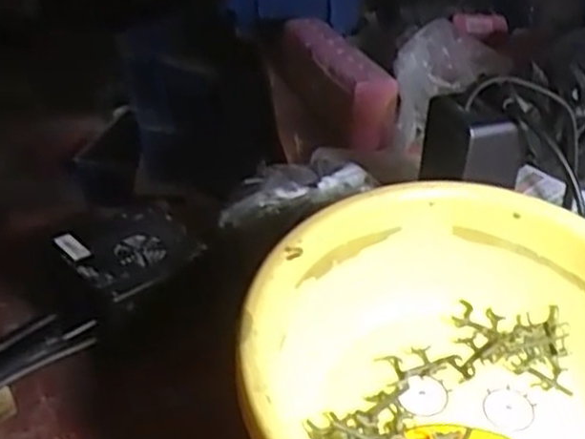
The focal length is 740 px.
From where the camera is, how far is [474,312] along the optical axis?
459 mm

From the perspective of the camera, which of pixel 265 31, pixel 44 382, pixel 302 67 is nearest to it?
pixel 44 382

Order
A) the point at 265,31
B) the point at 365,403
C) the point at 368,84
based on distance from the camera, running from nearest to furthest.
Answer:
1. the point at 365,403
2. the point at 368,84
3. the point at 265,31

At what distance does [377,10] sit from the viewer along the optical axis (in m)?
0.95

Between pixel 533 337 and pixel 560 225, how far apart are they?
70 mm

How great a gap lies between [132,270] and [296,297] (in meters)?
0.11

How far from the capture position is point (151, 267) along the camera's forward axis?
475 millimetres

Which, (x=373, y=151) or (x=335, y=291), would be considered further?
(x=373, y=151)

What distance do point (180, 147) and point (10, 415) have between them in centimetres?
94.0

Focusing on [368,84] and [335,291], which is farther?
[368,84]

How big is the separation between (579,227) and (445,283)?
90 mm

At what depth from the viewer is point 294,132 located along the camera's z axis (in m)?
0.75

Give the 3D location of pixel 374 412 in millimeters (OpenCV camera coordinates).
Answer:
(45, 106, 402)

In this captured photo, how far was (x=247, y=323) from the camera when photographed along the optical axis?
1.162ft

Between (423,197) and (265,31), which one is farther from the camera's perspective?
(265,31)

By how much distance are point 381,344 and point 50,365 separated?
0.19 metres

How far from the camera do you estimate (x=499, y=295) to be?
1.484ft

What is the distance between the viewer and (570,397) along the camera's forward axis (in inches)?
16.23

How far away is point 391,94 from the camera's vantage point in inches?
27.09

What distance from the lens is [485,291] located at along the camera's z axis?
454mm

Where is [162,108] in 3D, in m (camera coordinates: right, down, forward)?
(-0.206, -0.181, 1.279)

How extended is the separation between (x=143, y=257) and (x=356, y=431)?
0.586 feet

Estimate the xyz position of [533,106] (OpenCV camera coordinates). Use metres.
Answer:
(0.200, -0.094, 0.599)
